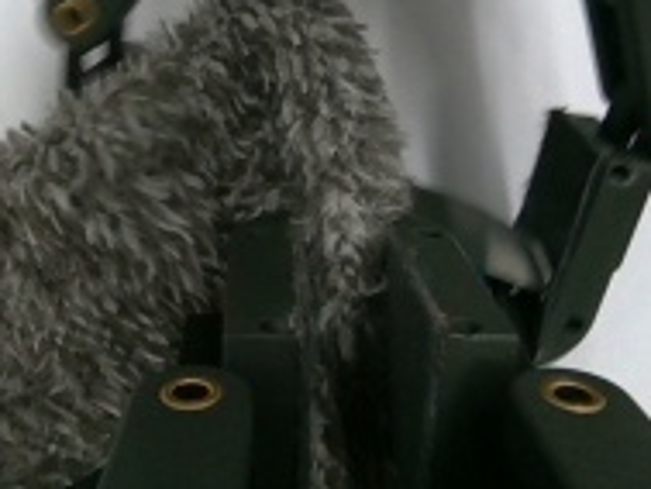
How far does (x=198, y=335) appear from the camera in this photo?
3.43 inches

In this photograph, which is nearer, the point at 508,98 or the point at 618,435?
the point at 618,435

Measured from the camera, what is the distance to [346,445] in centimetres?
8.7

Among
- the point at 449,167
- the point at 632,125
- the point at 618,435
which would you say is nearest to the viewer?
the point at 618,435

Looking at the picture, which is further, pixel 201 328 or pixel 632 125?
pixel 632 125

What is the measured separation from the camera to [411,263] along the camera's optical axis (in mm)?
85

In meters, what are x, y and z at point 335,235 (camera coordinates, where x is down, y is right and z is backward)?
(-0.001, 0.001, -0.090)

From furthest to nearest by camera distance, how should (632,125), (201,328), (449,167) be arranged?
(449,167) → (632,125) → (201,328)

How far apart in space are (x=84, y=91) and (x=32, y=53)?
0.225ft

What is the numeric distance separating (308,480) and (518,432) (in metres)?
0.03

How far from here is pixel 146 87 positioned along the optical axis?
0.327 feet

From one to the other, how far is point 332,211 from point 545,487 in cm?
4.1

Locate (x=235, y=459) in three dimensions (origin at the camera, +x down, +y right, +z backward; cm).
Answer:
(1.8, -0.7, -6.1)

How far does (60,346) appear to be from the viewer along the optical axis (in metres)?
0.10

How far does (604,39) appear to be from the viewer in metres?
0.12

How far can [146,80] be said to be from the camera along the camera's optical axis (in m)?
0.10

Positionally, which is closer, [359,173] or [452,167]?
[359,173]

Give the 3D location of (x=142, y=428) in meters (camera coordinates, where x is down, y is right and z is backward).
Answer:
(0.016, -0.016, -0.064)

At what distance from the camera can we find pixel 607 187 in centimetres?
12.7

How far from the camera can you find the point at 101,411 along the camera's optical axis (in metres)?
0.10

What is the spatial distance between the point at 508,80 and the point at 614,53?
53mm

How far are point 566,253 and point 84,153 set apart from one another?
0.08 m
